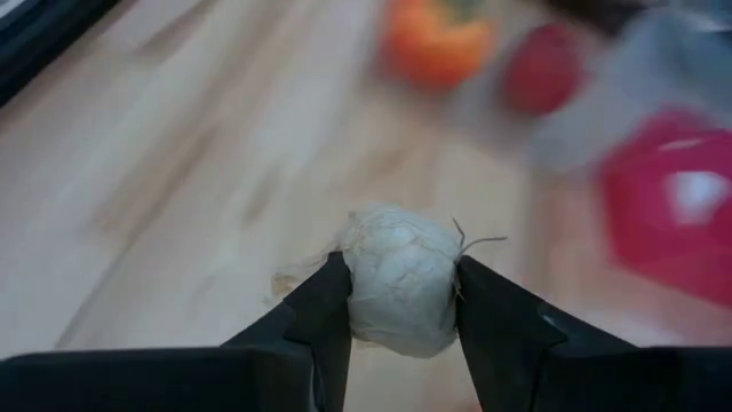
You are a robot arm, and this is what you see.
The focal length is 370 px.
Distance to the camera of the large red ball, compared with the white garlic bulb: farther.
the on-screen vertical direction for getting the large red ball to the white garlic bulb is down
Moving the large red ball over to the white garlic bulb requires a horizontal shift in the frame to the left.
